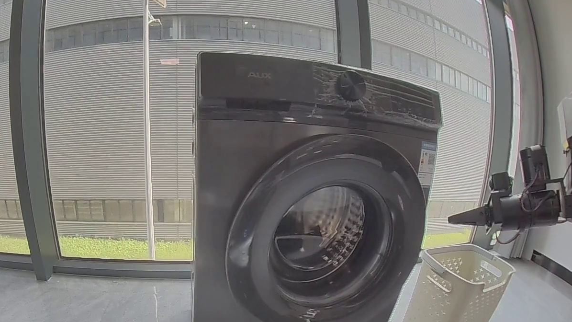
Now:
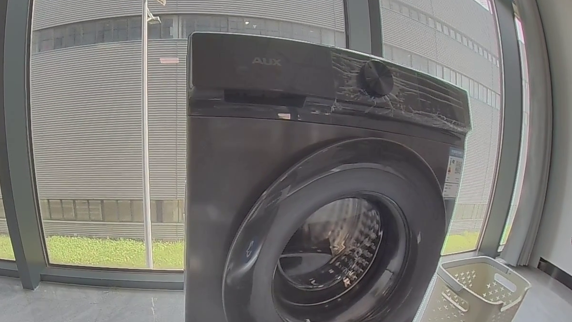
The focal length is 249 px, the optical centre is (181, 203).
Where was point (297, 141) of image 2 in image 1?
[285, 138]
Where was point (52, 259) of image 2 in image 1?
[64, 253]
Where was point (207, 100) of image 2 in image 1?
[211, 107]
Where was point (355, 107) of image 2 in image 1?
[333, 110]
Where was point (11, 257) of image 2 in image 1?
[24, 251]
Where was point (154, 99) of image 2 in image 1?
[155, 99]
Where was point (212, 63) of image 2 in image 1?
[216, 76]
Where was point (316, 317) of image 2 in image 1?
[309, 294]
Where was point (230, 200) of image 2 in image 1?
[230, 187]
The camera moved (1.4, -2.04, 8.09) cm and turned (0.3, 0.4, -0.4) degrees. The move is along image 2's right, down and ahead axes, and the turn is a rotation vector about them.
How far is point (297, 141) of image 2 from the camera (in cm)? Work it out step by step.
Same point in image 1: (285, 138)
Lens distortion: too large to triangulate
Estimated depth ≈ 33.6 cm
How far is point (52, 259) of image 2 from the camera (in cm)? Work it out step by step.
Same point in image 1: (64, 253)
Lens distortion: too large to triangulate
Estimated depth ≈ 114.8 cm
